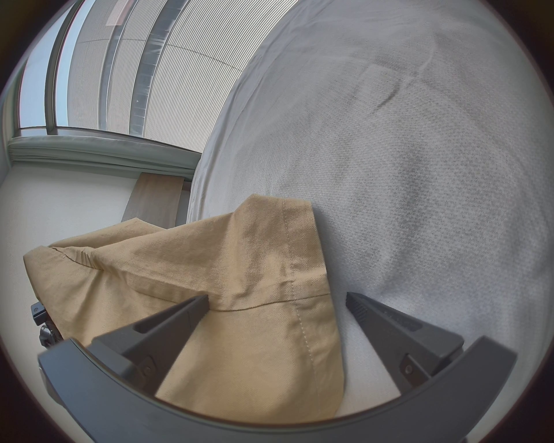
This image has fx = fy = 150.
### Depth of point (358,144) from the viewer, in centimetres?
7.9 centimeters from the camera.

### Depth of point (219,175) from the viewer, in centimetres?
35.4 centimeters from the camera.

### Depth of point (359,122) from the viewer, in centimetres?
7.8 centimeters from the camera.

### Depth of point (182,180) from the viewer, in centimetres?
113.9 centimeters from the camera.

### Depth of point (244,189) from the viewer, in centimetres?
21.0 centimeters from the camera.

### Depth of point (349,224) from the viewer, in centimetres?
8.0 centimeters from the camera.

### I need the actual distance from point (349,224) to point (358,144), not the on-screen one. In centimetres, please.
5.0 centimeters or so.

